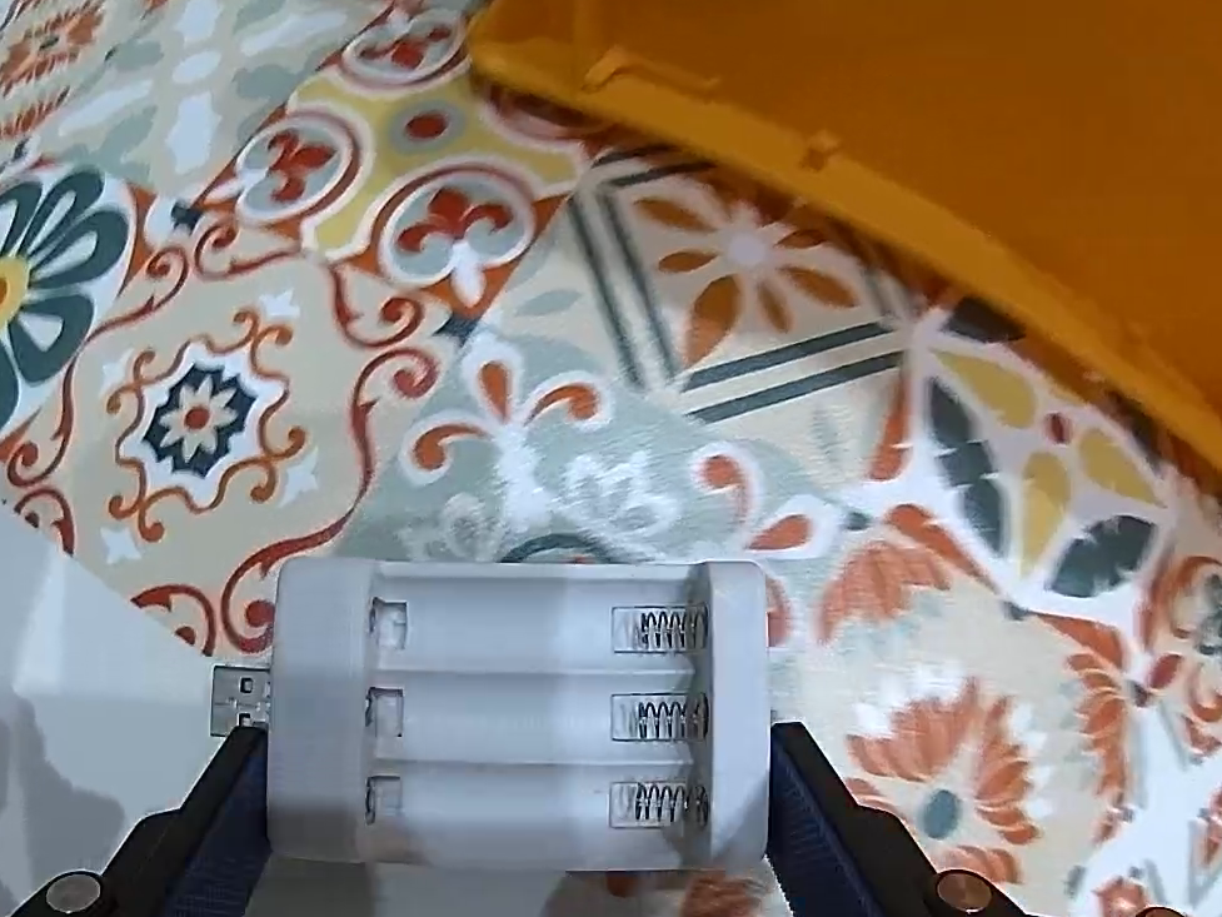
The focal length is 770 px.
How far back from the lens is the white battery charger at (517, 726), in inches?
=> Depth: 4.3 inches.
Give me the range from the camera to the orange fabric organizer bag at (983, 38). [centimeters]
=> Roughly 10.6 centimeters from the viewpoint.
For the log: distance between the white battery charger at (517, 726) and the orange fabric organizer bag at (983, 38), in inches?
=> 6.0 inches or so.
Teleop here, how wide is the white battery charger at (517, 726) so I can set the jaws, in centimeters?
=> Around 4.5 centimeters across.
